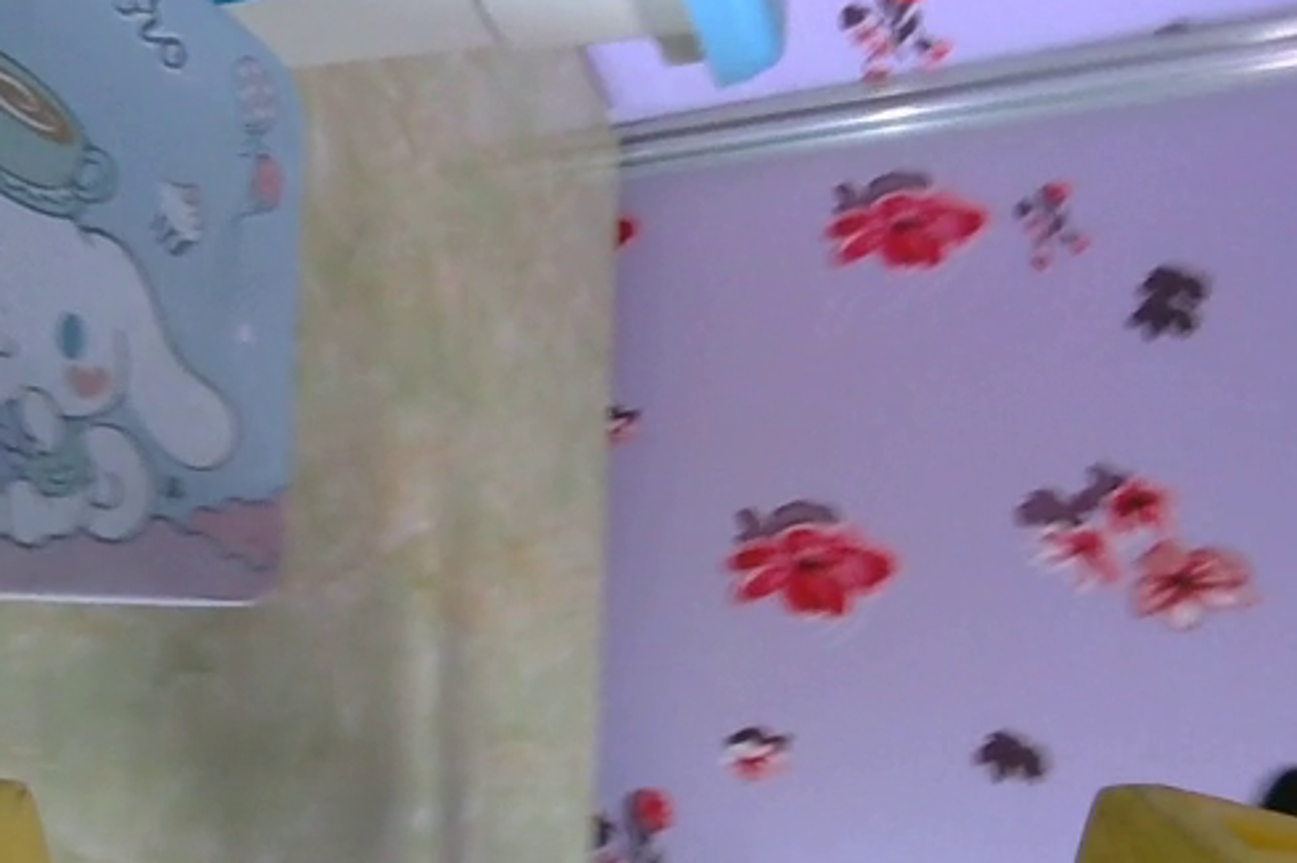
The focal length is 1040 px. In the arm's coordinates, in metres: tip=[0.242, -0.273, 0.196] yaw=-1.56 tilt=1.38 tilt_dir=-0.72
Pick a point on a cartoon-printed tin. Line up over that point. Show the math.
Cartoon-printed tin: at (1, 170)
Spot straight below the gripper: left of the picture
Error right in the picture ≈ 0.018 m
Error up in the picture ≈ 0.093 m
Picture right, in the arm's axes = (cos(yaw), sin(yaw)) = (cos(-1.56), sin(-1.56)) = (0.011, -1.000)
Picture up, in the arm's axes = (-sin(yaw), cos(yaw)) = (1.000, 0.011)
Move = error right × picture right + error up × picture up = 0.018 × (0.011, -1.000) + 0.093 × (1.000, 0.011) = (0.093, -0.017) m
Goal = tip + move = (0.242, -0.273) + (0.093, -0.017) = (0.335, -0.290) m
Length of the move = √(0.093² + (-0.017)²) = 0.095 m
Lined up before moving (within 0.02 m)? 0.095 ≥ 0.02, so no
